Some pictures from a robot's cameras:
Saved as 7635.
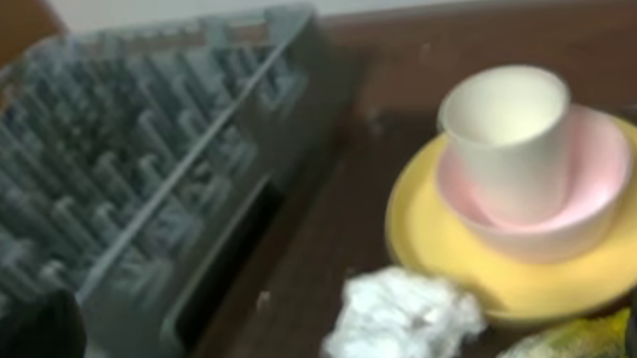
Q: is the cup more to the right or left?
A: Right.
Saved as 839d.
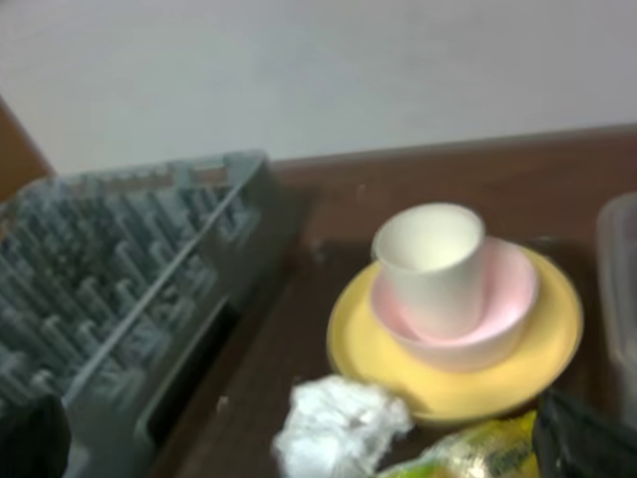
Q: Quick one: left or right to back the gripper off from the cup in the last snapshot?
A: Left.
